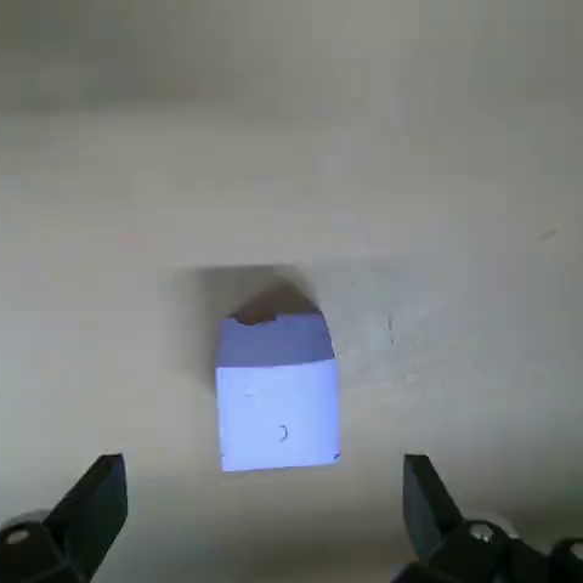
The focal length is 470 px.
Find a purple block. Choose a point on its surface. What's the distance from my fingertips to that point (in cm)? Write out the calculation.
Where the fingertips would meet: pixel (268, 458), depth: about 15.6 cm
Purple block: pixel (277, 394), depth: about 21.8 cm
Forward = object depth - fingertip depth = 21.8 - 15.6 = 6.2 cm
Right of the fingertips: about 0.1 cm
Down from the fingertips: about -0.8 cm
Total distance = sqrt(forward^2 + right^2 + down^2) = sqrt(6.2^2 + 0.1^2 + (-0.8)^2) = 6.3 cm
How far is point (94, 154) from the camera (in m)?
0.237
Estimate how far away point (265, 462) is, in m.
0.230
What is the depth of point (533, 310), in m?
0.289
